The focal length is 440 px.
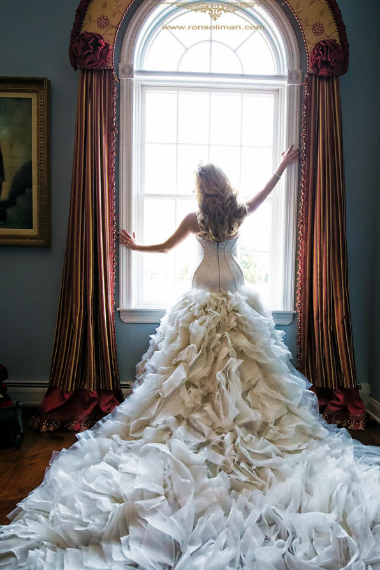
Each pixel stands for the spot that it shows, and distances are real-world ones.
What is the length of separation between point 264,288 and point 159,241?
0.90m

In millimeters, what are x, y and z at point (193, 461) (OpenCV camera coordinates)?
(15, 742, 1785)

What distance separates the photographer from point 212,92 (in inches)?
135

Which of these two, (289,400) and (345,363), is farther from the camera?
(345,363)

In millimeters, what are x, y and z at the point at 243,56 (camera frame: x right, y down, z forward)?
(414, -1742, 3439)

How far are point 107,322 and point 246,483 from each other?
168cm

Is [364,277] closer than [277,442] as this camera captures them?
No

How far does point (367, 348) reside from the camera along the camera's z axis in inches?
129

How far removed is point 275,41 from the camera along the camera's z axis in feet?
11.1

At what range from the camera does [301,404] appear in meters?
2.17

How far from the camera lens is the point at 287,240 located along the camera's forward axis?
10.7ft

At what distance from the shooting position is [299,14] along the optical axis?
10.4 feet

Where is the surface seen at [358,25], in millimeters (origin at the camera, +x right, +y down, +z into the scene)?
(1229, -1886, 3238)

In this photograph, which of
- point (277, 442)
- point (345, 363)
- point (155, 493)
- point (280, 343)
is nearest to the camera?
point (155, 493)

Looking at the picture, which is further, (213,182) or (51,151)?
(51,151)

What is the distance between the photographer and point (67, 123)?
3.33 metres

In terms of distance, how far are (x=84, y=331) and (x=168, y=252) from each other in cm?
85

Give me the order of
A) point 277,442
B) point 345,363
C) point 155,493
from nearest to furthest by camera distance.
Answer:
1. point 155,493
2. point 277,442
3. point 345,363

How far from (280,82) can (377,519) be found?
117 inches

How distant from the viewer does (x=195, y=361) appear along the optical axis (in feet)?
7.06

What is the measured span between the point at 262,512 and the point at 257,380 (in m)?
0.67

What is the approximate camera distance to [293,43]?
128 inches

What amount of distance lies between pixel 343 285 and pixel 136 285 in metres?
1.56
